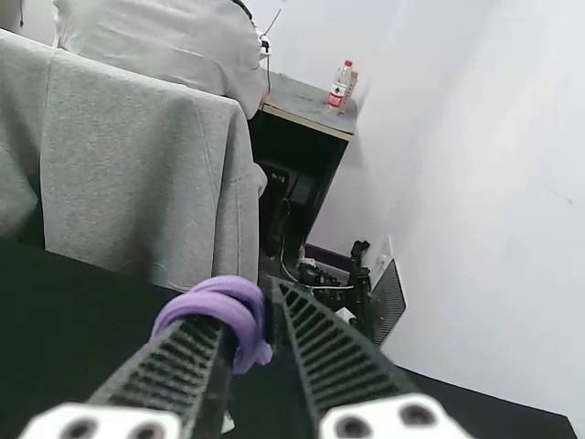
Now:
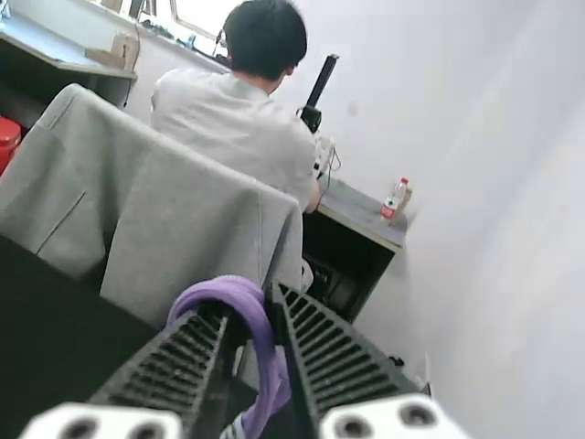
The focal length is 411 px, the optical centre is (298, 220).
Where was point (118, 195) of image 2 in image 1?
[30, 130]
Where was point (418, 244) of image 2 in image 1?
[369, 128]
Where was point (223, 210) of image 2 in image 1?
[156, 128]
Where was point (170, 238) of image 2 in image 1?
[104, 169]
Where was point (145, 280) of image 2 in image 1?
[90, 219]
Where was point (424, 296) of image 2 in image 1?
[381, 179]
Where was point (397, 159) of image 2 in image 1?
[336, 39]
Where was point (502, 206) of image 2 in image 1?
[448, 74]
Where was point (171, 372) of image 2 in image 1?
on the gripper
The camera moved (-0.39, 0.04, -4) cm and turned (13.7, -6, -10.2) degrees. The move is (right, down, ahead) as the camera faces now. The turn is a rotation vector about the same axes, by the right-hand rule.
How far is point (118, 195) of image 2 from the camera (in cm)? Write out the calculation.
Match in image 1: (30, 130)
Lens distortion: small
Without the rotation = (30, 130) rotated by (-13.7, 6, 10.2) degrees = (105, 193)
Disparity in x = 105 - 118 = -13 px
Pixels from centre = 105 - 298 = -193 px
Depth = (focal length * move right - pixels from centre * move ahead) / disparity = (411 * (-0.39) - (-193) * (-4)) / (-13) = (-160.29 - 772) / (-13) = -932.29 / (-13) = 71.7 cm
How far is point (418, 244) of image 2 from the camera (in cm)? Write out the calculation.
Match in image 1: (369, 128)
Lens distortion: small
Without the rotation = (369, 128) rotated by (-13.7, 6, 10.2) degrees = (419, 244)
Disparity in x = 419 - 418 = 1 px, too small to triangulate
Estimated depth ≈ 190.9 cm
